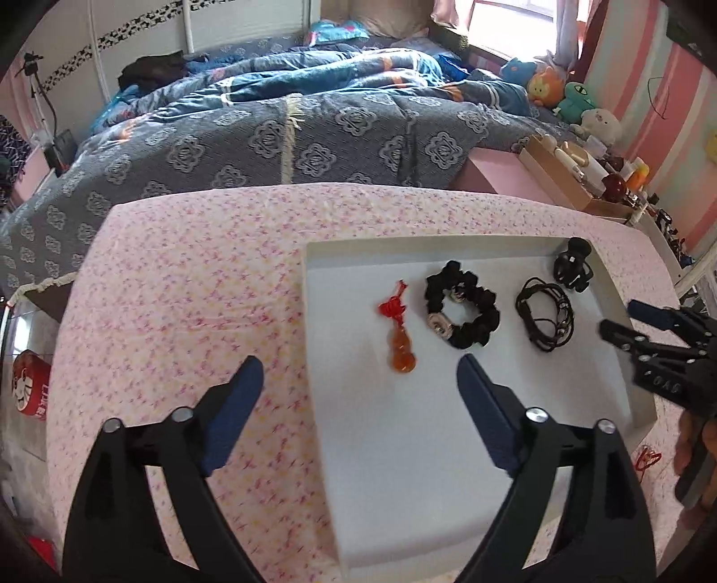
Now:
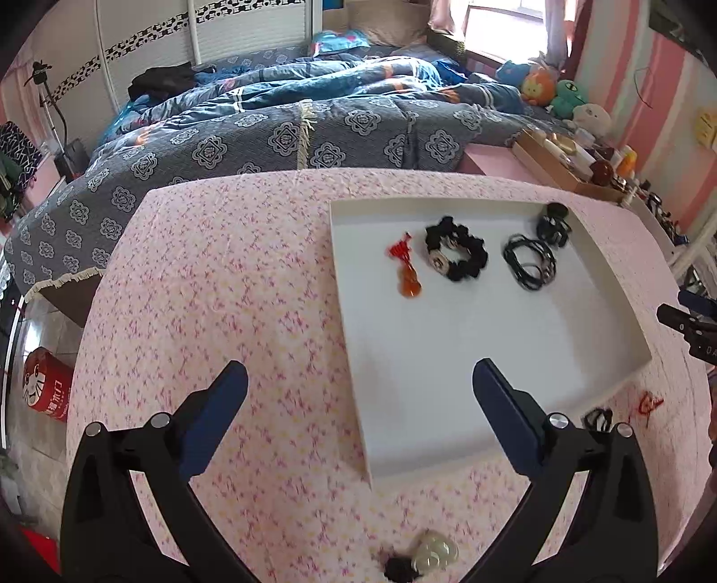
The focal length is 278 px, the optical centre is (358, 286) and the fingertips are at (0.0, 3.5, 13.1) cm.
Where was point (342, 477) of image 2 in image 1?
[320, 563]
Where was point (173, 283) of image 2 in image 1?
[129, 336]
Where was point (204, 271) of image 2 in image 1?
[160, 324]
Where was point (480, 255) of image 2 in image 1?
[491, 316]
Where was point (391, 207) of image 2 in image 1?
[383, 246]
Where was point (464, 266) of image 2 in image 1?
[471, 329]
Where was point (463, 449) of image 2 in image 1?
[445, 540]
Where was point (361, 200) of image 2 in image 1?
[345, 237]
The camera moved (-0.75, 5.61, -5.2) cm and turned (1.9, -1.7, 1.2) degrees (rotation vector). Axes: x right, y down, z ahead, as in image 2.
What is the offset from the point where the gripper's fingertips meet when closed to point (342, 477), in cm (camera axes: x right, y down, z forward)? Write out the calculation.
Same point in image 1: (320, 563)
Lens distortion: too large to triangulate
Estimated depth ≈ 15.6 cm
Right of the camera ≈ -1.1 cm
Down from the camera ≈ 13.0 cm
From the fingertips = (right, down, depth) - fingertips = (-1.1, 13.0, 15.6) - (0.0, 3.5, 13.1) = (-1.1, 9.5, 2.5) cm
Between the fingers? no
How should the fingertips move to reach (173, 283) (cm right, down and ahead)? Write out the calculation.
Same point in image 1: (129, 336)
Lens distortion: too large to triangulate
Estimated depth ≈ 23.3 cm
Right of the camera ≈ -18.5 cm
Down from the camera ≈ -0.3 cm
From the fingertips = (right, down, depth) - fingertips = (-18.5, -0.3, 23.3) - (0.0, 3.5, 13.1) = (-18.5, -3.8, 10.2) cm
Between the fingers? no
